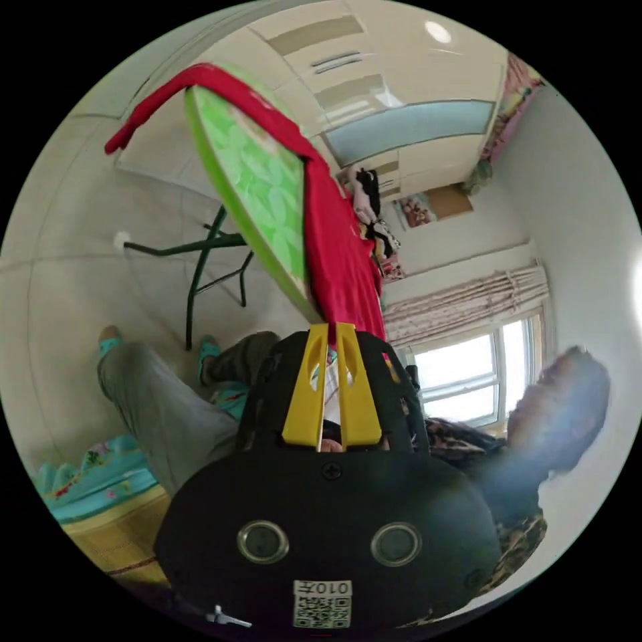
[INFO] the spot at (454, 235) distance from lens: 2.10 metres
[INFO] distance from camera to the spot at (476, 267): 2.00 metres
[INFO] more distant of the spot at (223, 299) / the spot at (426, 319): the spot at (426, 319)
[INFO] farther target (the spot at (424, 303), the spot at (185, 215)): the spot at (424, 303)
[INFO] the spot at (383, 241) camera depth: 2.08 metres
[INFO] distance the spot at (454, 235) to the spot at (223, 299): 2.95 metres
